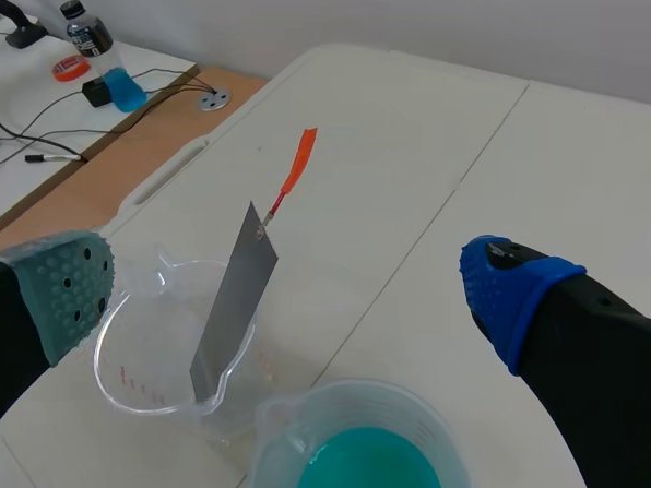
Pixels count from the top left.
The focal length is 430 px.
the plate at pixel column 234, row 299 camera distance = 23.2 cm
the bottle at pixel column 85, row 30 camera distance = 78.5 cm
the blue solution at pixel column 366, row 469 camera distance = 23.5 cm
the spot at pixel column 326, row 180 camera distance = 40.3 cm
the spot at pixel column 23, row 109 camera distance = 101.5 cm
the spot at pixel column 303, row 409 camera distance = 20.7 cm
